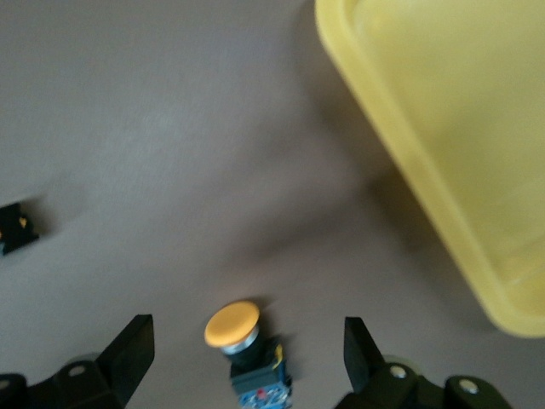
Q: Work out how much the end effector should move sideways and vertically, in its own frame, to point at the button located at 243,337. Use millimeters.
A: left 10, down 33
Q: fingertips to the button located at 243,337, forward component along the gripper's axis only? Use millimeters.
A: 50
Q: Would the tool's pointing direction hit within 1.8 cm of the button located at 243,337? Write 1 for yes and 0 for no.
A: 0
